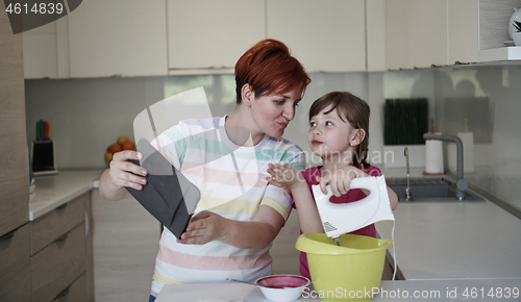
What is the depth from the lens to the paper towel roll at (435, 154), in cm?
264.8
